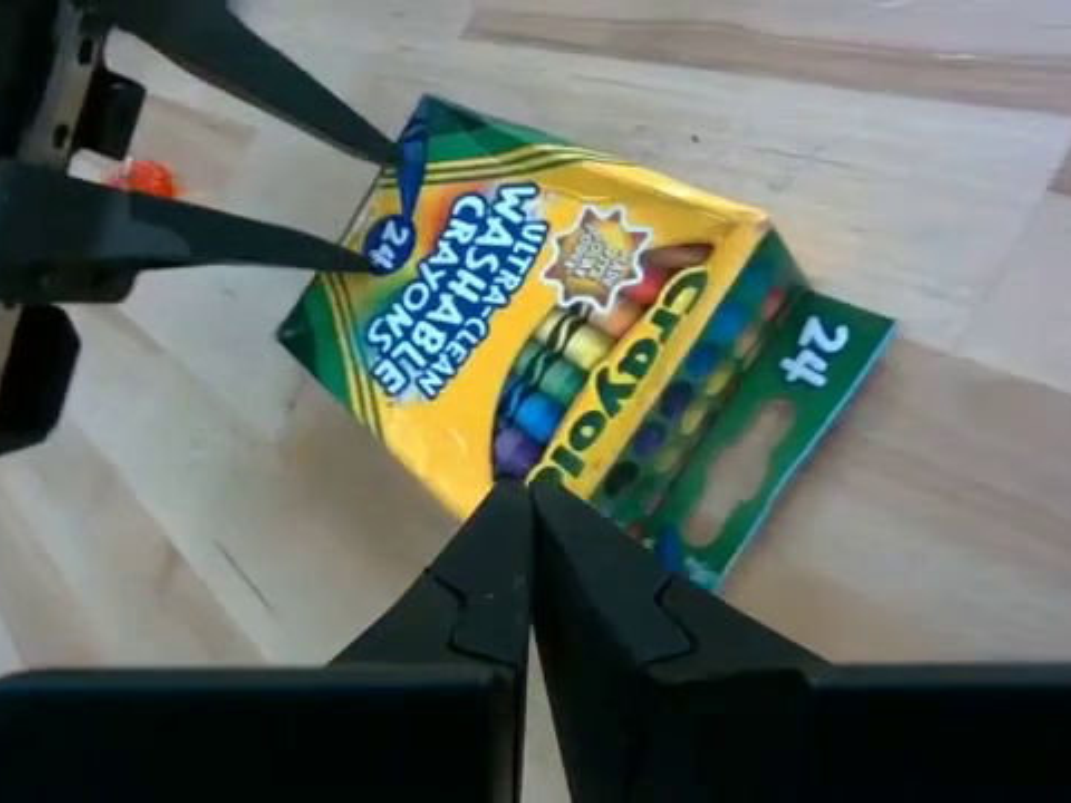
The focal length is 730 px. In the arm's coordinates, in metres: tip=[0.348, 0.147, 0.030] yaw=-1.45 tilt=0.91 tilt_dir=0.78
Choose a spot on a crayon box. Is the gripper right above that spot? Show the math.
Crayon box: at (587, 337)
Going straight down, the gripper lands at: (654, 544)
Gap right in the image ~ 0.000 m
Gap up in the image ~ 0.035 m
Image right, in the arm's axes = (cos(yaw), sin(yaw)) = (cos(-1.45), sin(-1.45)) = (0.121, -0.993)
Image up, in the arm's axes = (-sin(yaw), cos(yaw)) = (0.993, 0.121)
Move = gap right * image right + gap up * image up = 0.000 * (0.121, -0.993) + 0.035 * (0.993, 0.121) = (0.035, 0.004) m
New position = tip + move = (0.348, 0.147) + (0.035, 0.004) = (0.383, 0.151) m
Length of the move = sqrt(0.035**2 + 0.004**2) = 0.035 m
Lined up (within 0.02 m)? 0.035 >= 0.02, so no
